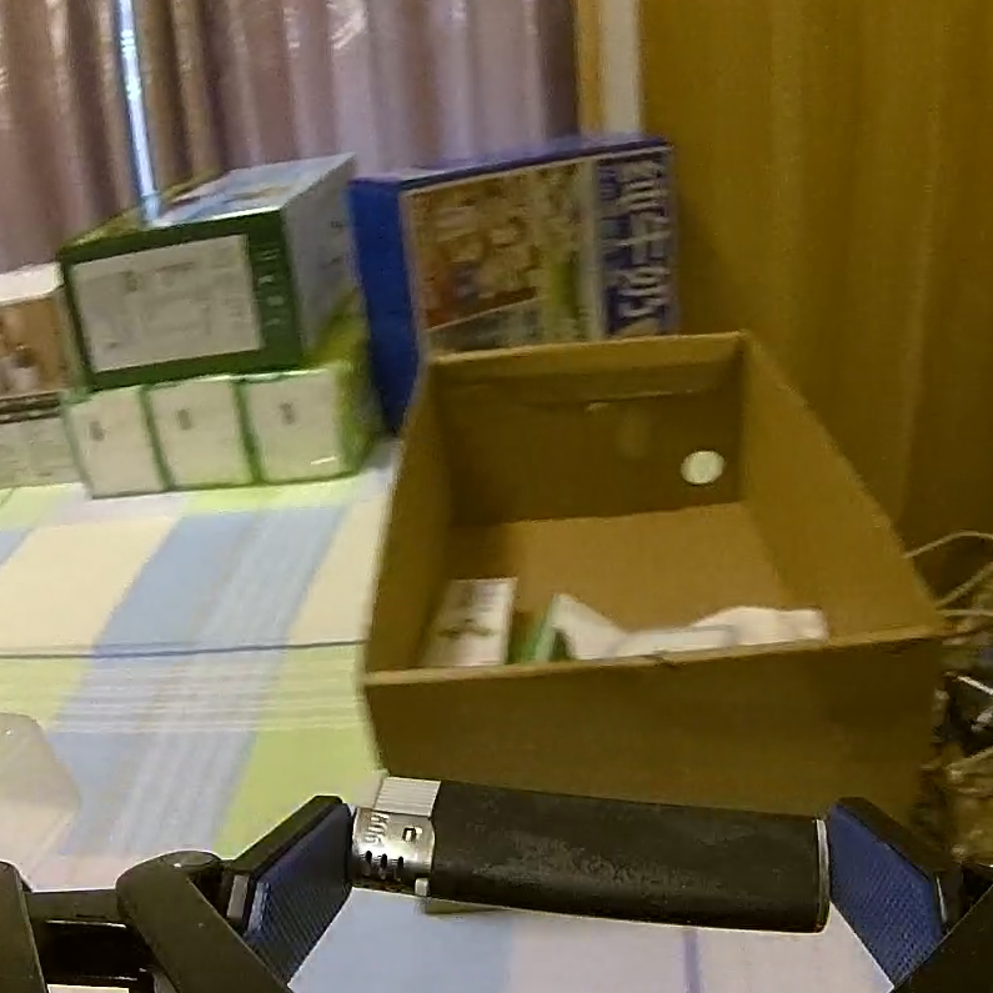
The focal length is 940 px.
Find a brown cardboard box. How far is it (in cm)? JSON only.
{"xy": [540, 471], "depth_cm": 63.5}
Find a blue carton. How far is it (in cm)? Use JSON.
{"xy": [546, 245], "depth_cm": 73.5}
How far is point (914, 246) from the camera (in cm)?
88.5
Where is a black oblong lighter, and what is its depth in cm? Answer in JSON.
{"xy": [450, 843], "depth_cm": 13.3}
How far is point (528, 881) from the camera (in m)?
0.13
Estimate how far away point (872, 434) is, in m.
1.00
